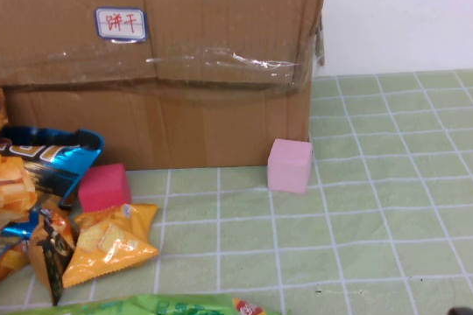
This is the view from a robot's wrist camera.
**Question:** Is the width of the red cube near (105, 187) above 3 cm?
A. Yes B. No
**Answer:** A

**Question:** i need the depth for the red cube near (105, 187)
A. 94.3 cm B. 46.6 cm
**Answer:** B

